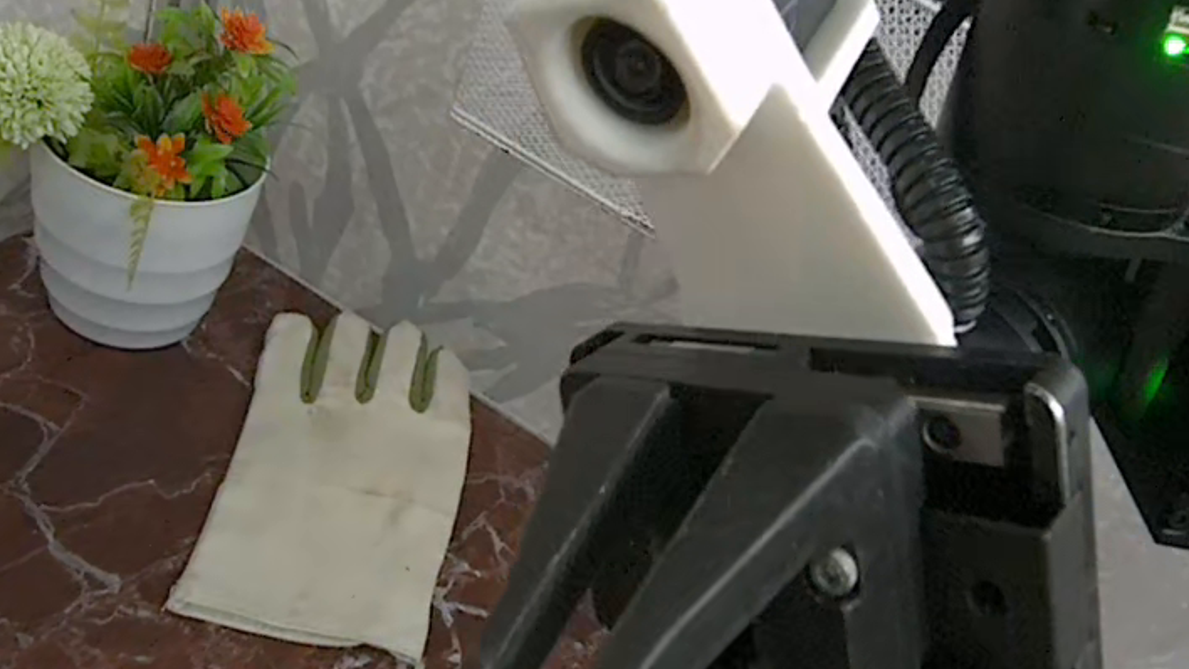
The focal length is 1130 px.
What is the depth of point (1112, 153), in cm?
22.0
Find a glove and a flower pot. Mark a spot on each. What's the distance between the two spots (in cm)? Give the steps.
Glove: at (331, 518), depth ~ 64.0 cm
Flower pot: at (130, 259), depth ~ 63.2 cm
Gap in the image plane ~ 17.6 cm
Depth gap = 64.0 - 63.2 = 0.8 cm
Total distance = sqrt(gap in the image plane**2 + depth gap**2) = sqrt(17.6**2 + 0.8**2) = 17.6 cm
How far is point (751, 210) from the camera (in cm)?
19.0
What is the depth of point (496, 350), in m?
0.844
